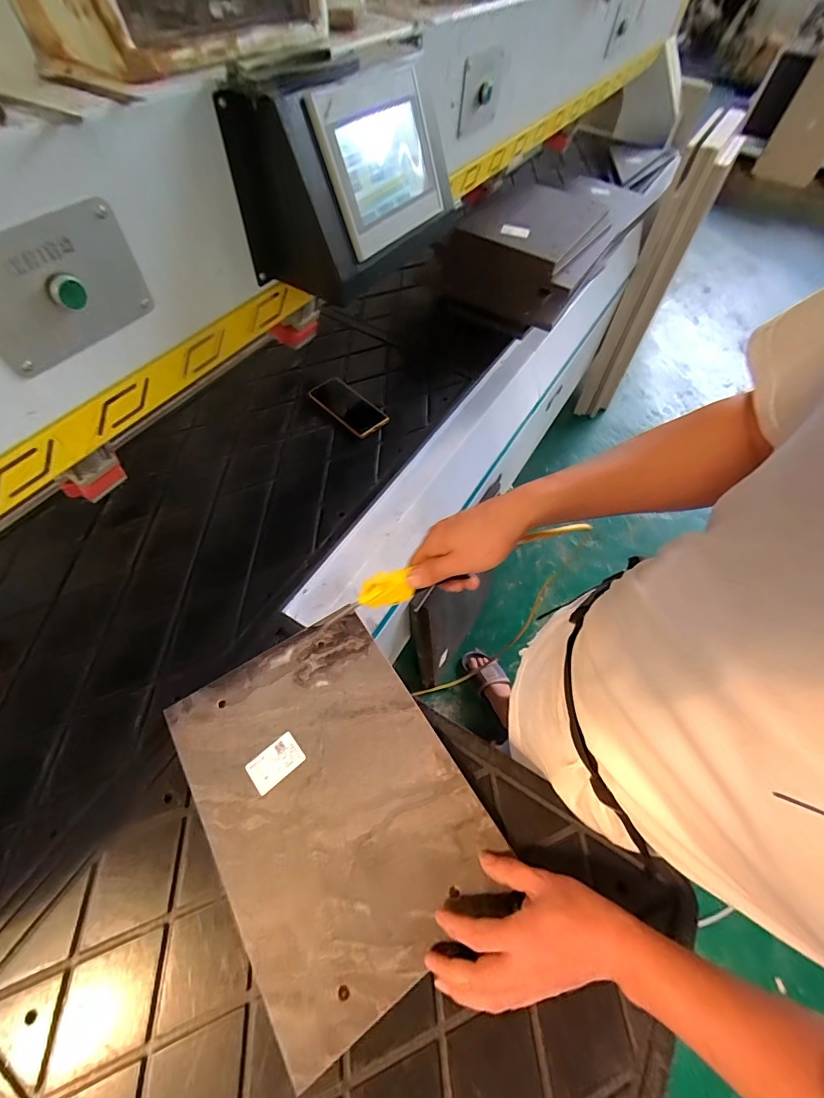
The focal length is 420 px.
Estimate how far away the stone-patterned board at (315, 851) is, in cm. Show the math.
Edge pixels: (217, 678), (401, 1000)
True span: about 42.9 cm
Span in the image = sqrt((401 - 217)^2 + (1000 - 678)^2) = 371 px
Distance = focal length * true span / span in the image = 420 * 42.9 / 371 = 48.6 cm
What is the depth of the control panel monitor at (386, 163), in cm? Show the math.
Edge pixels: (357, 73), (410, 233)
True span: about 20.9 cm
Span in the image = sqrt((410 - 357)^2 + (233 - 73)^2) = 169 px
Distance = focal length * true span / span in the image = 420 * 20.9 / 169 = 51.9 cm
